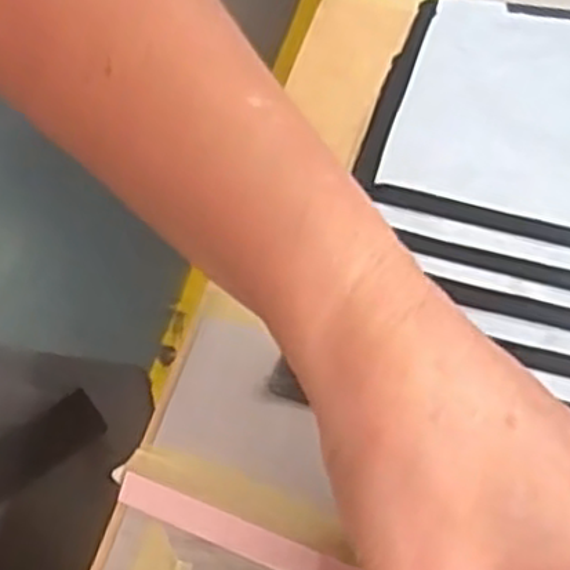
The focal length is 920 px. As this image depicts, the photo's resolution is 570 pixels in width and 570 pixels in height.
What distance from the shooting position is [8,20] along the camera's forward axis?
0.251 metres

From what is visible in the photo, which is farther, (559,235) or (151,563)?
(559,235)

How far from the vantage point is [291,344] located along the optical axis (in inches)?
8.31

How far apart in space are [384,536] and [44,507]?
249 millimetres

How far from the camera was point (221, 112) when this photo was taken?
22.3 centimetres

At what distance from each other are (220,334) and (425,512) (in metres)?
0.141

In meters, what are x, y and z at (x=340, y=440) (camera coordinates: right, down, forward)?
(0.013, 0.035, 0.208)

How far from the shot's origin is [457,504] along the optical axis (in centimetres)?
20.0

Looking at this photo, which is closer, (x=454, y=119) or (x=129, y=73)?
(x=129, y=73)

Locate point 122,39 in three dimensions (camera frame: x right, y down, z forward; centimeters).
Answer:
(-4.0, -6.0, 22.9)

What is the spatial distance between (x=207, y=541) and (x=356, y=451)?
106 millimetres

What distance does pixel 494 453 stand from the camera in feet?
0.659

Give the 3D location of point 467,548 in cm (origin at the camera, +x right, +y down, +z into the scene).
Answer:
(4.1, 5.9, 20.3)

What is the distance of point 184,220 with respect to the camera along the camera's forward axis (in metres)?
0.239

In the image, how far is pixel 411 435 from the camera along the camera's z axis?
19.8cm

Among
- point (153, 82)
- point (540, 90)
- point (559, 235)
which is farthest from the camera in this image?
point (540, 90)

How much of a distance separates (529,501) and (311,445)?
11.5cm

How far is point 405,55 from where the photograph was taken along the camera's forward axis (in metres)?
0.406

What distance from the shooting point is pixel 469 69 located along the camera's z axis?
1.309 feet

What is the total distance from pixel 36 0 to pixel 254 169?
0.076 metres

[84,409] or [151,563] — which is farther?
[84,409]

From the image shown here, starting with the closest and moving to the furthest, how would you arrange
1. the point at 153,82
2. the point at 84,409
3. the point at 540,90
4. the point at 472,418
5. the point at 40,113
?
the point at 472,418
the point at 153,82
the point at 40,113
the point at 540,90
the point at 84,409

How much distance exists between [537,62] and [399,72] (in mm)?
60
